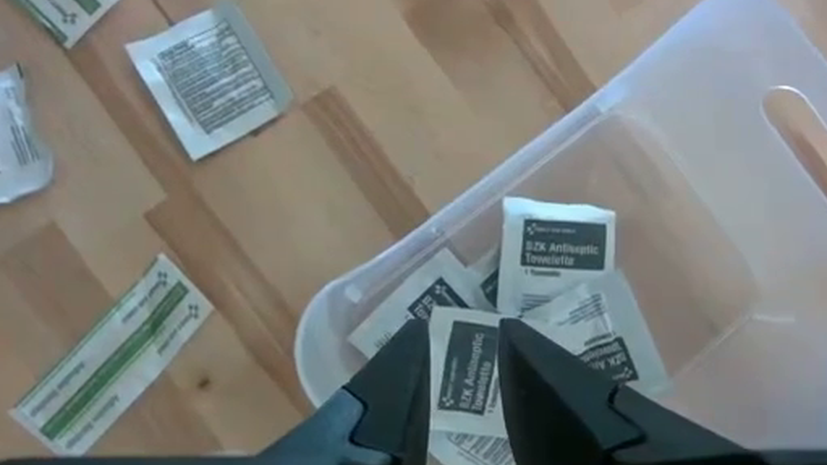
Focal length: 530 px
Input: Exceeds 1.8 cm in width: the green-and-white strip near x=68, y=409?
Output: Yes.
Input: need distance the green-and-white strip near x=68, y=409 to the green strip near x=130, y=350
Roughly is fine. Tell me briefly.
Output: About 3 cm.
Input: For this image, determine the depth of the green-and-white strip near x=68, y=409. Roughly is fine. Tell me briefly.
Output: Approximately 22 cm.
